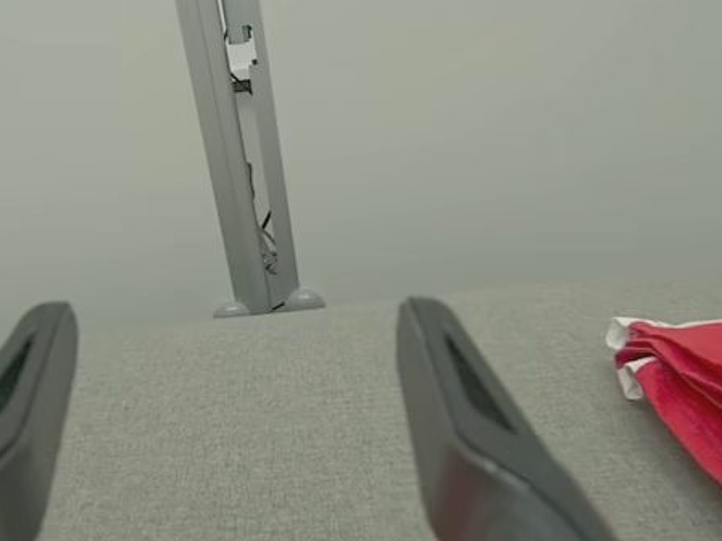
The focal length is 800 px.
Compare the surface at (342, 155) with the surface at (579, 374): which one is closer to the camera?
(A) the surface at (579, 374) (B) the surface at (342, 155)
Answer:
(A)
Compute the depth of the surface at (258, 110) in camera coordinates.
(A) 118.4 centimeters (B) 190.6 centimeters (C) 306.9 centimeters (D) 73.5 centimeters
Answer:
(D)
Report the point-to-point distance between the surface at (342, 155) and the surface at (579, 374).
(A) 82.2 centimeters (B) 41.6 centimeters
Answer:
(B)
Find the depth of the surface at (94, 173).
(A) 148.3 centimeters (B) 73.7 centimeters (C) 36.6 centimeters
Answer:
(B)
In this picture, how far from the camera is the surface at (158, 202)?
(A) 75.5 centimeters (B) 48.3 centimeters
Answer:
(A)
